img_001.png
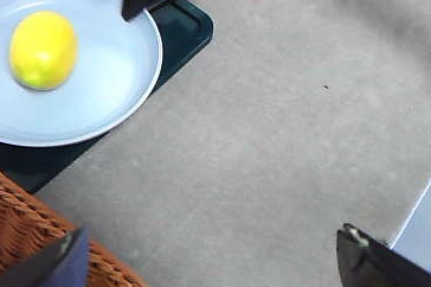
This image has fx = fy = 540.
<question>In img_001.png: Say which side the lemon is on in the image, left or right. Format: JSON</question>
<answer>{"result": "left"}</answer>
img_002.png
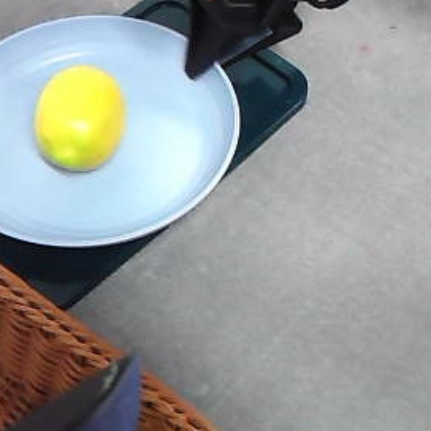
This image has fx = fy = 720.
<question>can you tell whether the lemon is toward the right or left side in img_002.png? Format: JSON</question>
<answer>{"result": "left"}</answer>
